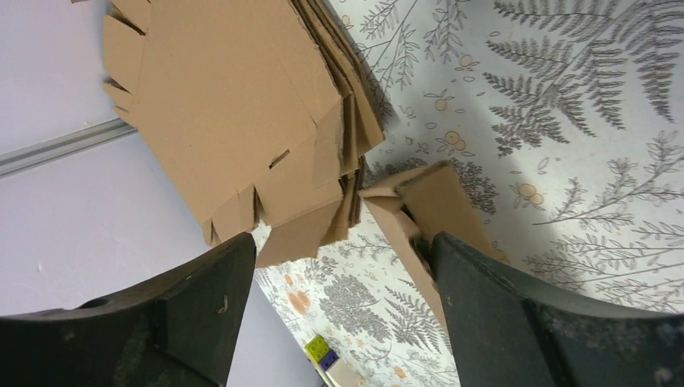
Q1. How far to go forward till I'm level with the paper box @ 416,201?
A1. 0.036 metres.

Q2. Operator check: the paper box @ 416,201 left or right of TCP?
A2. I'm going with right.

